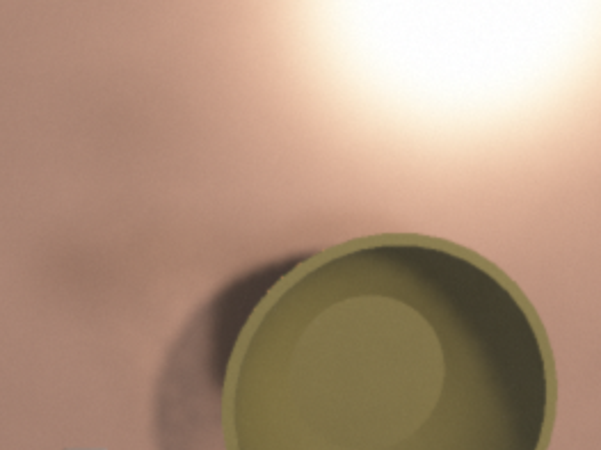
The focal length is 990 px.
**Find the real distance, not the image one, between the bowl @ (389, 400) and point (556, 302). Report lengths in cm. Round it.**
6 centimetres.

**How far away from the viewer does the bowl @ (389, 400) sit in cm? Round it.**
27 centimetres.

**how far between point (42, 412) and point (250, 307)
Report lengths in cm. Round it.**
6 centimetres.

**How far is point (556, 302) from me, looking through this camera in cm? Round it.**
28 centimetres.

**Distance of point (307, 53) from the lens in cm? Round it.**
26 centimetres.

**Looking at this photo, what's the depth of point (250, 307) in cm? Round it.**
27 centimetres.

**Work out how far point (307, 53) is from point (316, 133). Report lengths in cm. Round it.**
2 centimetres.

